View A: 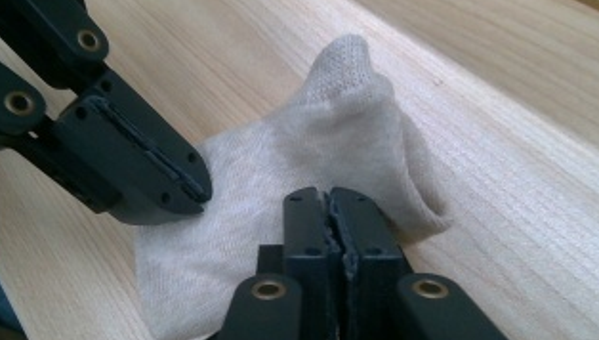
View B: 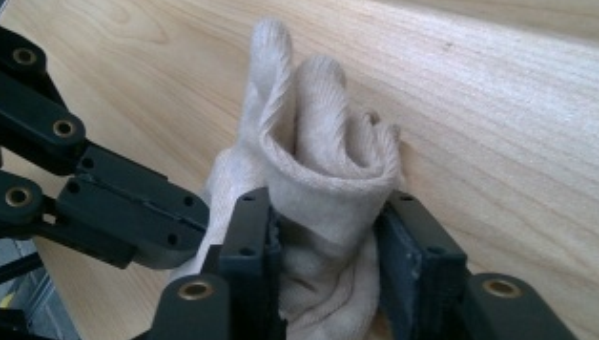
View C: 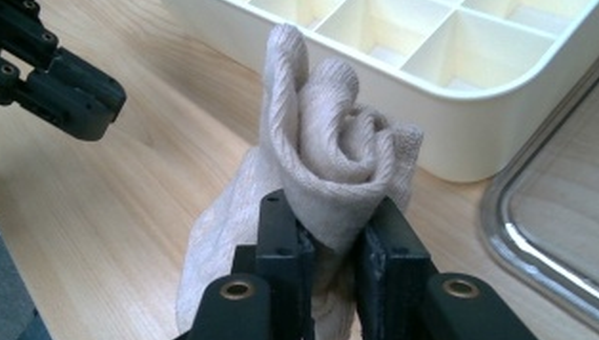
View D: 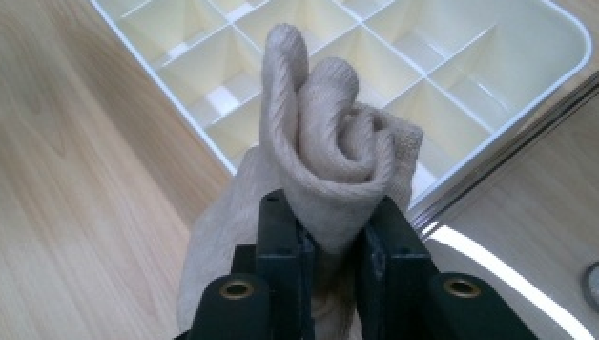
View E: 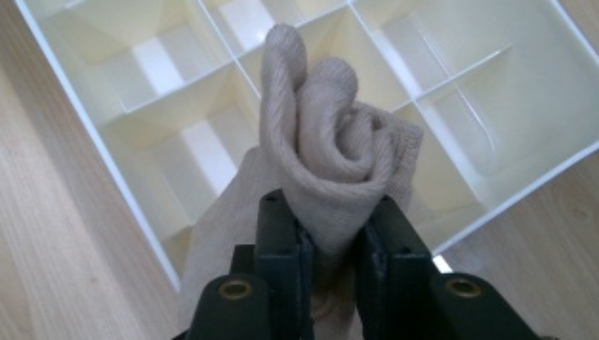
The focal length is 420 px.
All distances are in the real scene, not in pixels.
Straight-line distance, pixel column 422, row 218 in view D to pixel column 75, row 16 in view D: 33.6 cm.
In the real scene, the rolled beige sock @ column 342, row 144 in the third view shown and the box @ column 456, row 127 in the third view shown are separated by 9.8 cm, point to point.
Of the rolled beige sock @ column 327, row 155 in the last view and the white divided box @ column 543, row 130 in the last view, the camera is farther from the white divided box.
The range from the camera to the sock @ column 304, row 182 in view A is 9.7 cm.
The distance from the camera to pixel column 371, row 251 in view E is 7.8 cm.
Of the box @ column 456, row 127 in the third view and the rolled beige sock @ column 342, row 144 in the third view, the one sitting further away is the box.
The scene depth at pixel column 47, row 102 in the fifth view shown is 22.6 cm.
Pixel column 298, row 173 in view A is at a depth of 9.4 cm.
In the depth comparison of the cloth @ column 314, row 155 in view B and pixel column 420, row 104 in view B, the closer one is the cloth @ column 314, row 155 in view B.
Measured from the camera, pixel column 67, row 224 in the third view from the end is 28.2 cm away.
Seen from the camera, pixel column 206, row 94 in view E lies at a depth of 20.7 cm.
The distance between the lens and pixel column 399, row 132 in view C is 8.8 cm.
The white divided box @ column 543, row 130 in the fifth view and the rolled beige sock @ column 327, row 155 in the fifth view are 18.6 cm apart.
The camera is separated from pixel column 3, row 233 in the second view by 9.6 cm.
